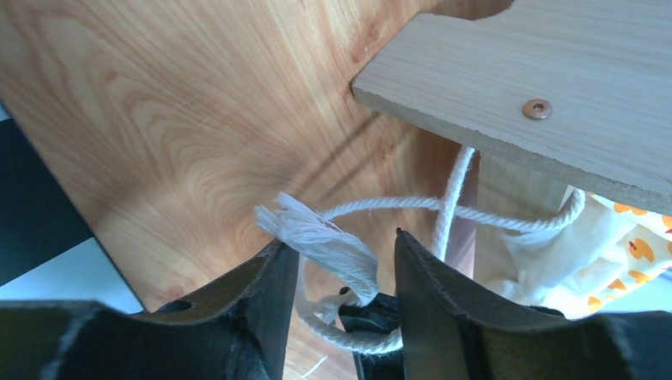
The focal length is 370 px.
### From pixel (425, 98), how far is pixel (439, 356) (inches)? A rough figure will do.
6 inches

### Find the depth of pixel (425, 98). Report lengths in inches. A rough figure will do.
7 inches

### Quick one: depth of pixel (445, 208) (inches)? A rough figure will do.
7 inches

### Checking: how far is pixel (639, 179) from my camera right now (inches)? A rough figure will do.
5 inches

